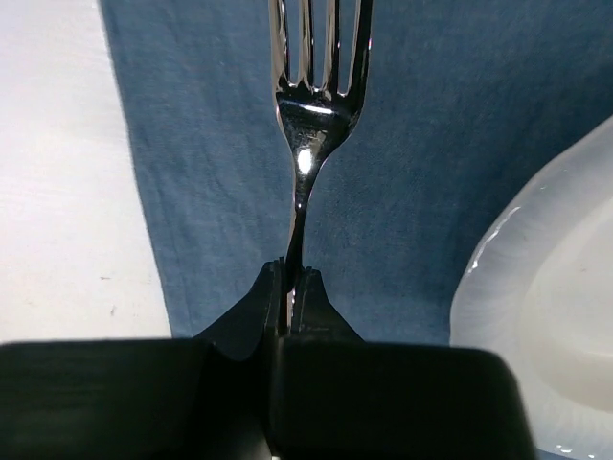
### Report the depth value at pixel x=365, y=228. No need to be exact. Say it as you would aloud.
One hundred eighty-one millimetres.

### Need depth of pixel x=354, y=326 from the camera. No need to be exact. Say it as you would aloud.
Two hundred thirteen millimetres.

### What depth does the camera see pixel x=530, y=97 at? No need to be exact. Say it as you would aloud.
One hundred forty-five millimetres.

